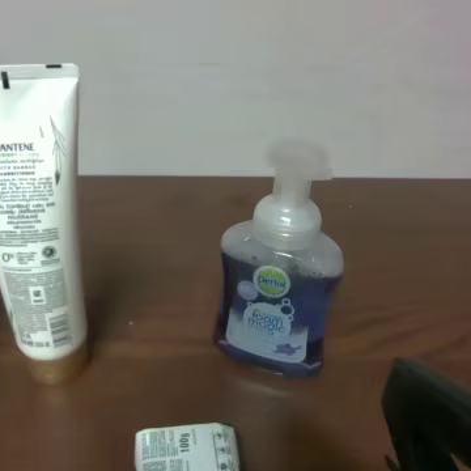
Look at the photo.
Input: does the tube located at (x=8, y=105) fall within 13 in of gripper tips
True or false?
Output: True.
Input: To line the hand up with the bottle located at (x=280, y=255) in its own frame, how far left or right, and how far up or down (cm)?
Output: The sideways and vertical offset from the gripper's axis to the bottle located at (x=280, y=255) is 6.7 cm right and 5.4 cm down.
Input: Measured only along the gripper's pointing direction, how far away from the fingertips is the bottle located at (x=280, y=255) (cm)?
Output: It's 16.9 cm.
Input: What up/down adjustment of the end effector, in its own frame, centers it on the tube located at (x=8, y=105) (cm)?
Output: The TCP, moving up or down in the gripper frame to center on the tube located at (x=8, y=105), needs to go 4.1 cm up.
